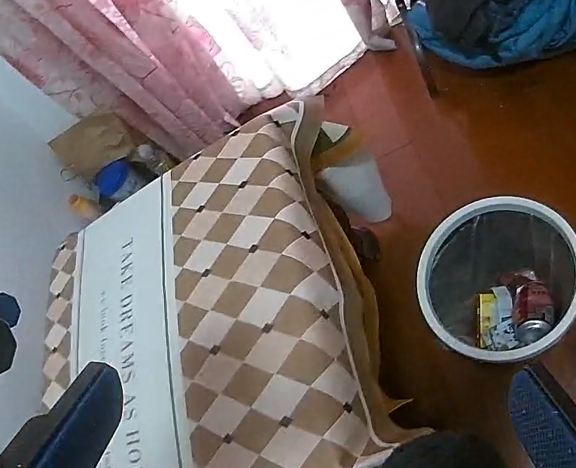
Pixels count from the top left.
Question: Need depth of the can located at (533, 303) from the camera. Answer in a sentence.
Answer: The z-distance from the camera to the can located at (533, 303) is 69.5 centimetres.

Question: How far from the camera would you say the spot at pixel (272, 257) is? Answer in a sentence.
Answer: The z-distance from the camera to the spot at pixel (272, 257) is 60.9 centimetres.

Question: The spot at pixel (458, 26) is it farther from camera than the spot at pixel (236, 56)? True or false?
Answer: False.

